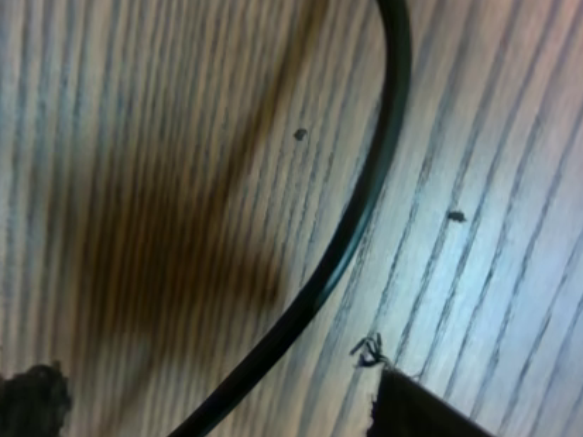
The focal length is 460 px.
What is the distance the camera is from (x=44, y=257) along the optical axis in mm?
107

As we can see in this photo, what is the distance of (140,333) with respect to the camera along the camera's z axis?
0.12 m

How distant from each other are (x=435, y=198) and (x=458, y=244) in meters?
0.01

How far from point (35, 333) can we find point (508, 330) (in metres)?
0.13

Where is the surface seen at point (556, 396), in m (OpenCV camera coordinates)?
(0.078, 0.053, 0.148)

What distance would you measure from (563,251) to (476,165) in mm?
37

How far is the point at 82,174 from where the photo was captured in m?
0.10

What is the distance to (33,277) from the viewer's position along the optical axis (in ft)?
0.35

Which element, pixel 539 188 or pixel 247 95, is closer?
pixel 247 95

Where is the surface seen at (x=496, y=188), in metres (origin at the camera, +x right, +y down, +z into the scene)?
(0.052, -0.008, 0.126)

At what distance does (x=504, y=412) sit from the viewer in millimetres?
146

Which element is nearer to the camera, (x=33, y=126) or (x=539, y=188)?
(x=33, y=126)

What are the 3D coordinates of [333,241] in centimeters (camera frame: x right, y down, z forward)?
(1.0, 0.6, 11.8)

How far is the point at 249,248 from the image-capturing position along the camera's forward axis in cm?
11.7

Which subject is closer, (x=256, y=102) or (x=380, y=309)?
(x=256, y=102)

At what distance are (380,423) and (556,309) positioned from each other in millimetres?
74

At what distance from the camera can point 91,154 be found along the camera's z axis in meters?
0.10

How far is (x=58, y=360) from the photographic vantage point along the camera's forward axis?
0.11m

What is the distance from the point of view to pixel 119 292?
11.3 centimetres

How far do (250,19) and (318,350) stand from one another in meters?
0.09
